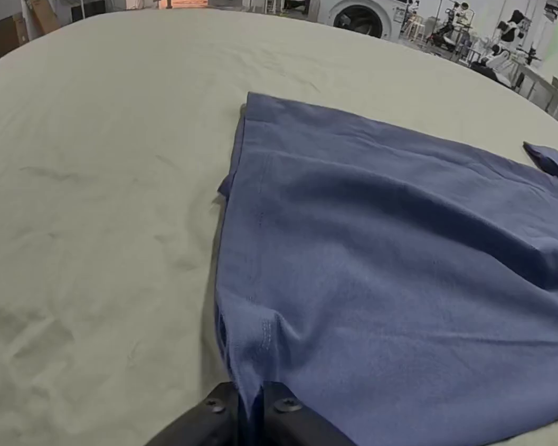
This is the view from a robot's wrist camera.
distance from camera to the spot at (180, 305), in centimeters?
12.7 centimeters.
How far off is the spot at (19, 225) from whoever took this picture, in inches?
5.4 inches.
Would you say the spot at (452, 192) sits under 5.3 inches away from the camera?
No.
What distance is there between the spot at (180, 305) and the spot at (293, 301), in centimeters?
5.9 centimeters.
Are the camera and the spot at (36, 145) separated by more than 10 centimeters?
Yes.
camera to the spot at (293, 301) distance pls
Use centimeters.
15.3 centimeters.
